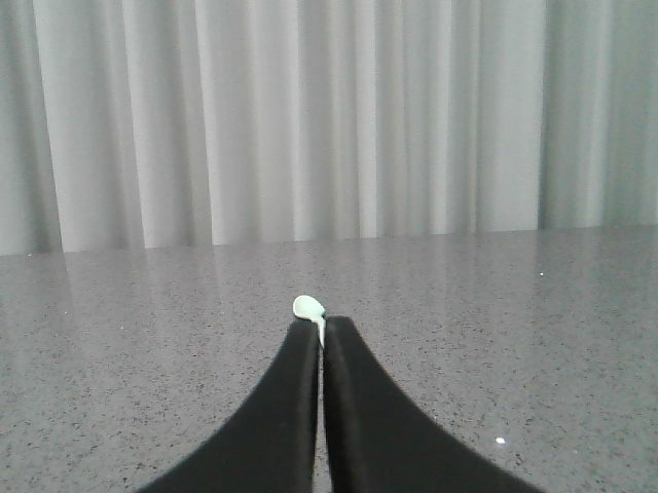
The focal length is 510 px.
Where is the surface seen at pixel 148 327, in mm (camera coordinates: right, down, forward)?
(-176, 107, 532)

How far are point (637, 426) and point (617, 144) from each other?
2.222 ft

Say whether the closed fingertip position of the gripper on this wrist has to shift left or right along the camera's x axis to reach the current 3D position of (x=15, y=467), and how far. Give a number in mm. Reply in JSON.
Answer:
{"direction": "left", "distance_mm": 190}

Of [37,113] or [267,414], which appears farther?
[37,113]

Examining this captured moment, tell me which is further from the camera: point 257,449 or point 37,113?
point 37,113

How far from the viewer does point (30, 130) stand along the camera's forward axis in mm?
873

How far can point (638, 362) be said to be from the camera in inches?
16.43

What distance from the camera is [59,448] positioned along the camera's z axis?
340mm

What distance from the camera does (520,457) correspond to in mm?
312

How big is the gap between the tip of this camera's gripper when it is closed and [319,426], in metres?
0.241

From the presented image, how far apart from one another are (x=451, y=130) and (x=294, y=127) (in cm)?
26.1

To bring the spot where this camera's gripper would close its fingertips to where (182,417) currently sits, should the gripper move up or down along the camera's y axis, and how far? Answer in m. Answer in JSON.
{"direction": "down", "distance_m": 0.109}

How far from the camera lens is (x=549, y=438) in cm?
32.9

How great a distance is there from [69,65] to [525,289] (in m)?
0.756

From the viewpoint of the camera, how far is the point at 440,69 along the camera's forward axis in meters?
0.828

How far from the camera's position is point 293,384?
0.284 ft

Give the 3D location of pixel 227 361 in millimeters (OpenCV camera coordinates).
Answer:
(-79, 120, 449)

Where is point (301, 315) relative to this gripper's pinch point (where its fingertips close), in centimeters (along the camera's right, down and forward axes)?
(-1.7, 6.4, 40.3)

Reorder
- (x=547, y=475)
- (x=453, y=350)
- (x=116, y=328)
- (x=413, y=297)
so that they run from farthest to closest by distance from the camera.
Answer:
1. (x=413, y=297)
2. (x=116, y=328)
3. (x=453, y=350)
4. (x=547, y=475)

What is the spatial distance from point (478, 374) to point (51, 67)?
0.773 meters

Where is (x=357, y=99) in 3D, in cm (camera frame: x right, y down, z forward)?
(6.6, -20.8, 84.6)

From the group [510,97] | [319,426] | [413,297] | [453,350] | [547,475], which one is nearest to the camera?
[547,475]

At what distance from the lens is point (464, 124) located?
862mm

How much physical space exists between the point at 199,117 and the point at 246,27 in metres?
0.165

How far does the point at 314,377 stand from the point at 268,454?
0.025 metres

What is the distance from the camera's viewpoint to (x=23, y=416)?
1.244 ft
